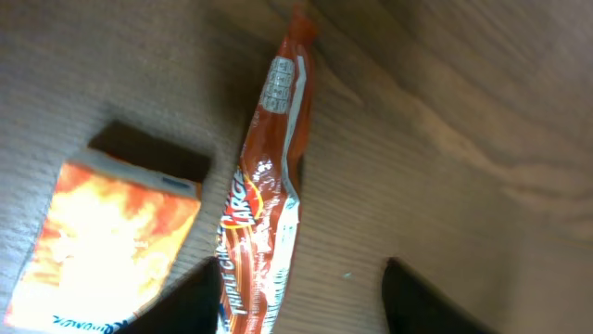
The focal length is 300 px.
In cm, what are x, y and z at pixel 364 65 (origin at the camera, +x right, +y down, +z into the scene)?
(3.6, -5.5, 16.2)

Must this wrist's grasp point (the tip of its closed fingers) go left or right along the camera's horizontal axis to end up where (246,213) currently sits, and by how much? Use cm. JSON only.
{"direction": "left", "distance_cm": 2.1}

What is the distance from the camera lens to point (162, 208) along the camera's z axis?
12.1 cm

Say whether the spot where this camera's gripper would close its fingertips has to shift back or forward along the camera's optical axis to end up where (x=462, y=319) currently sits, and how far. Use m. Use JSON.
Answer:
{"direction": "back", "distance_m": 0.036}

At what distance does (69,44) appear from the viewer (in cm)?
12.0

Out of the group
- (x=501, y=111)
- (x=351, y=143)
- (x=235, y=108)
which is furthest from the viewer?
(x=501, y=111)

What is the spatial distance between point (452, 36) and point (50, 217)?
21.4 centimetres

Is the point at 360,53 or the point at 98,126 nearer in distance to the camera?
the point at 98,126

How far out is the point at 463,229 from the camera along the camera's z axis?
0.220 m

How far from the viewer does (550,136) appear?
0.224 meters

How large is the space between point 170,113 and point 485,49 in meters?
0.187

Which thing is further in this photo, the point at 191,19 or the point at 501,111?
the point at 501,111

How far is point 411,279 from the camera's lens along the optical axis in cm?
7.6

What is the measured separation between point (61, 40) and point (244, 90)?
75 millimetres

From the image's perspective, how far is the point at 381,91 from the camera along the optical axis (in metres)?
0.169

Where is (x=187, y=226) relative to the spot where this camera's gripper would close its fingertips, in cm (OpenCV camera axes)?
(-4.6, -0.9, 3.2)

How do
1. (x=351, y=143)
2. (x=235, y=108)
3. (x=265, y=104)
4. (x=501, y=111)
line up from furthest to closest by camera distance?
(x=501, y=111) → (x=351, y=143) → (x=235, y=108) → (x=265, y=104)

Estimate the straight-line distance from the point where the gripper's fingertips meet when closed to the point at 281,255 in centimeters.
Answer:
3.5

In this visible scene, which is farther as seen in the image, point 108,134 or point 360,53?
point 360,53

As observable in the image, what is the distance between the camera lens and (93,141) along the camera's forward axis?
132 millimetres

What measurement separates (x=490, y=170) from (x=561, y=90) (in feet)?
0.257

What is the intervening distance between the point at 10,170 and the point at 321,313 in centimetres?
18.3

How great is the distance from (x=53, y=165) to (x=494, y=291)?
0.317 metres

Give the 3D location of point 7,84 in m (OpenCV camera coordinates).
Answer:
(-0.115, -0.033, 0.118)

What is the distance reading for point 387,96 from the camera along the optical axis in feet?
0.564

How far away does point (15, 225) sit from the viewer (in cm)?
13.1

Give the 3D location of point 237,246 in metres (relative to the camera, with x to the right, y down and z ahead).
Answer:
(-0.026, 0.033, 0.126)
